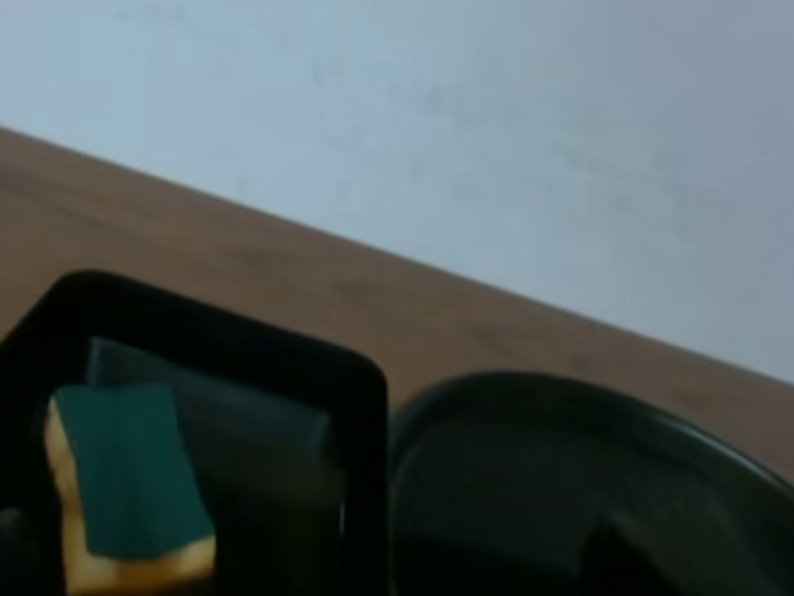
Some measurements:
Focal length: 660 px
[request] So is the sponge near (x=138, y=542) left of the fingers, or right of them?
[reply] From what I can see, left.
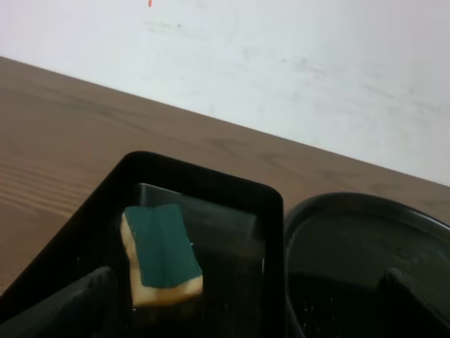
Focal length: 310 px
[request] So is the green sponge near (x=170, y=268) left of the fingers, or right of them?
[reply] From what I can see, left.
